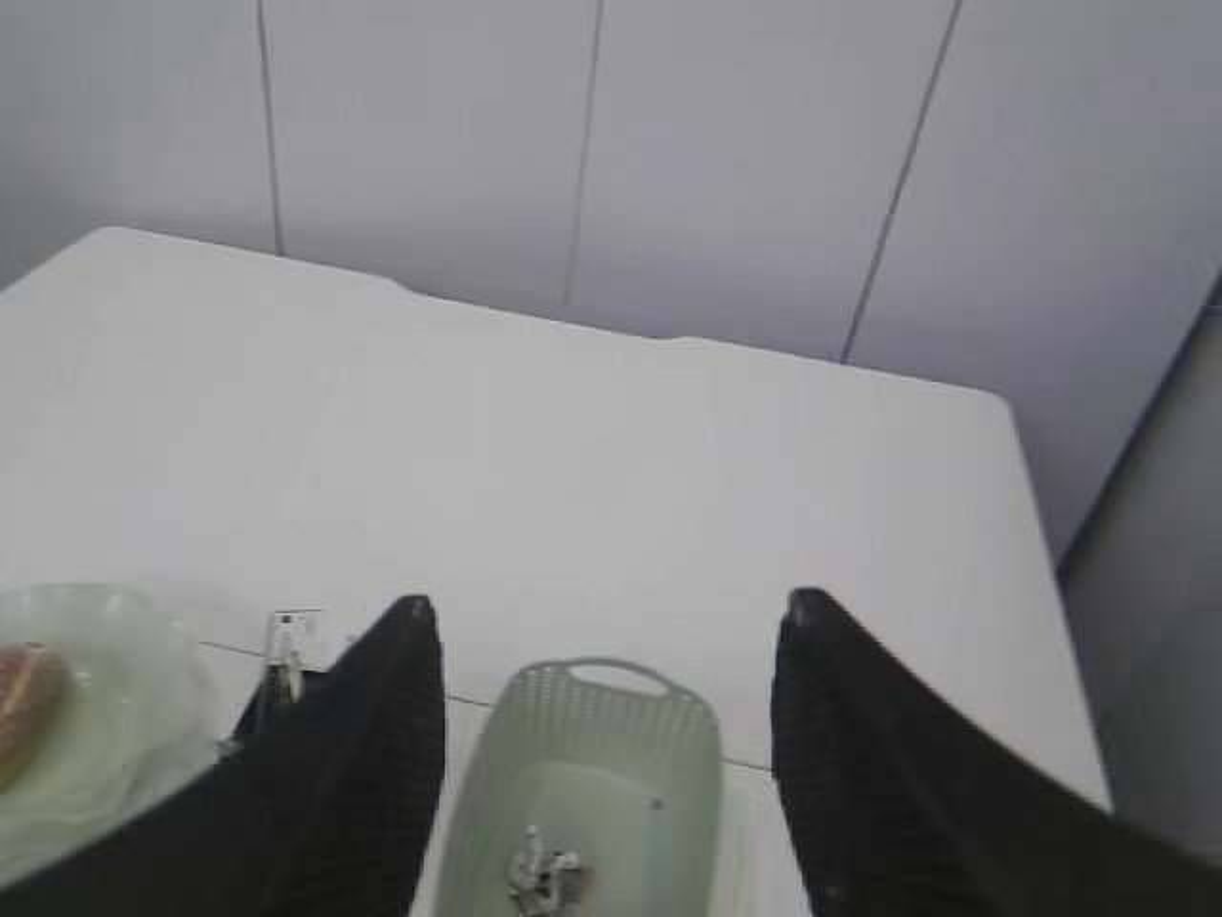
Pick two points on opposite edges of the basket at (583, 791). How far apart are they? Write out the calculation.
True size ≈ 16.7 cm
Edge pixels: (461, 787), (722, 787)
Apparent size = 722 − 461 = 261 px
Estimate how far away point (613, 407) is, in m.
1.082
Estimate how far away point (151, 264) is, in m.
1.233
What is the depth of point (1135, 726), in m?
1.153
